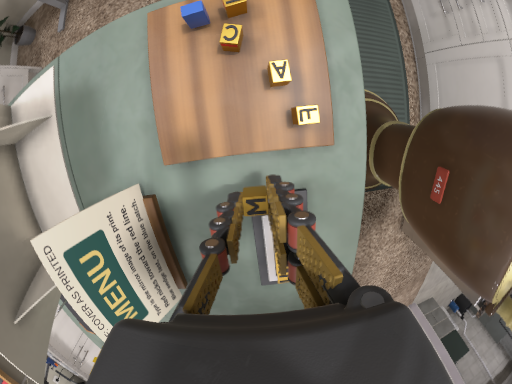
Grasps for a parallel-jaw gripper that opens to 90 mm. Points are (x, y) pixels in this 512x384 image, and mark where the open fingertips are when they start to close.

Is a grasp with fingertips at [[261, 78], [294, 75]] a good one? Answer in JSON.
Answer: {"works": true}

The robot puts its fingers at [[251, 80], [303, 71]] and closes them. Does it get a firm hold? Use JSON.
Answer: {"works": true}

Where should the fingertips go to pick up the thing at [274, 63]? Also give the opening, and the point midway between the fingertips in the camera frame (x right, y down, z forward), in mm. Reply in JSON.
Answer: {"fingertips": [[257, 78], [297, 72]], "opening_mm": 41, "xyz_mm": [22, -118, 182]}

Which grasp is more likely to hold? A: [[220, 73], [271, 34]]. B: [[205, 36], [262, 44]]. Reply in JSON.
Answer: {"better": "B", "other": "slips"}

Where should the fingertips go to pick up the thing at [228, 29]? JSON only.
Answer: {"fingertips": [[213, 40], [252, 42]]}

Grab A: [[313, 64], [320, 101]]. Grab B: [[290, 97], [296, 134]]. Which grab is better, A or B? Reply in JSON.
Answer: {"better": "B", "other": "misses"}

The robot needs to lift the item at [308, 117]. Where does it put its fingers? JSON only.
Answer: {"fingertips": [[299, 96], [306, 133]]}

